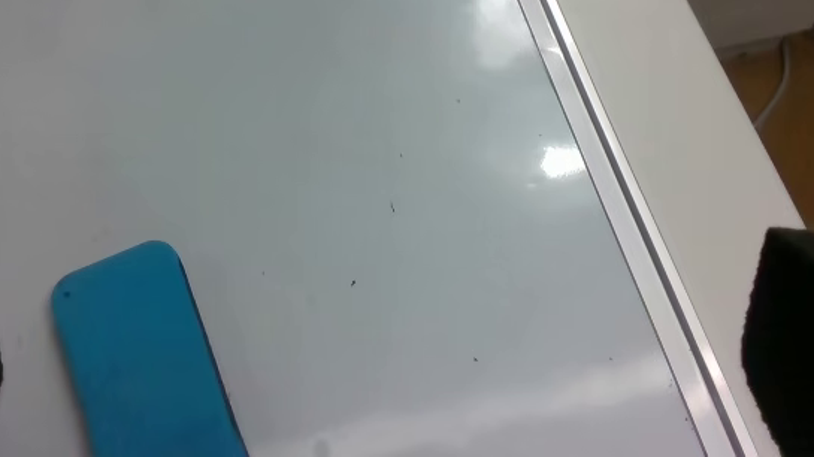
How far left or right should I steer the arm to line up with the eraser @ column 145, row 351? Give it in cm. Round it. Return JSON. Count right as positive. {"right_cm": -8}
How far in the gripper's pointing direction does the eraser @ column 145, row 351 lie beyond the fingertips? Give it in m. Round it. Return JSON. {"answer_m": 0.18}
